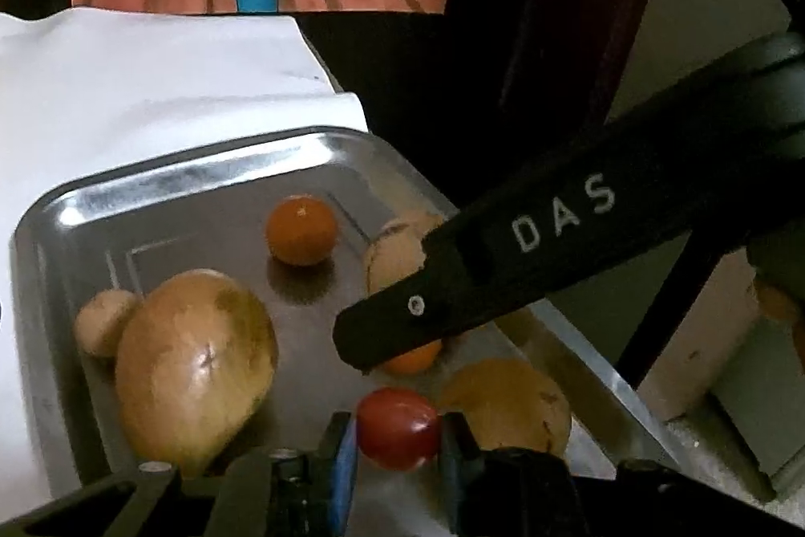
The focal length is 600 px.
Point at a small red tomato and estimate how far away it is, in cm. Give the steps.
Location: (398, 424)
Edges: (398, 388), (398, 469)
Size in the image = 469 - 388 = 81 px
Physical size ≈ 2.2 cm
Depth = focal length × physical size / size in the image = 600 × 2.2 / 81 = 16.3 cm
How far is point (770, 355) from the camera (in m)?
0.90
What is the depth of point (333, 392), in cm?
22.3
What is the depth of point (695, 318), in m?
0.76
